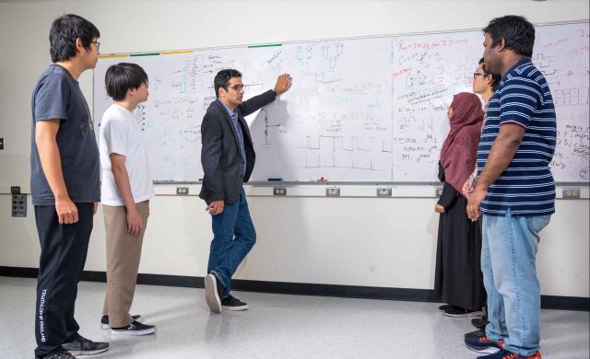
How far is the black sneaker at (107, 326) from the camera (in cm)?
266.8
